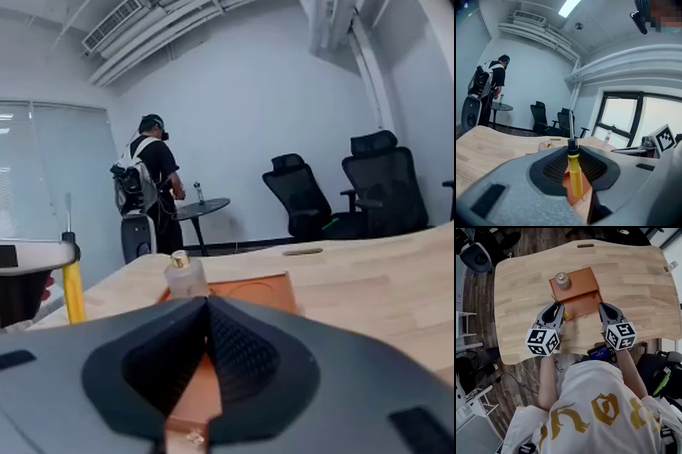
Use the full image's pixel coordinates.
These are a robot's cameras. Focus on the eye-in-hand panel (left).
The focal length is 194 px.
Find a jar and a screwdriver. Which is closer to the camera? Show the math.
Jar: at (184, 275), depth ≈ 30.1 cm
Screwdriver: at (71, 290), depth ≈ 15.7 cm
Compare the depths: 15.7 < 30.1
Closer to the camera: screwdriver
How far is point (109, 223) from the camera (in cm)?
229.9
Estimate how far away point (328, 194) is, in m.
1.78
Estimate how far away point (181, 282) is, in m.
0.30
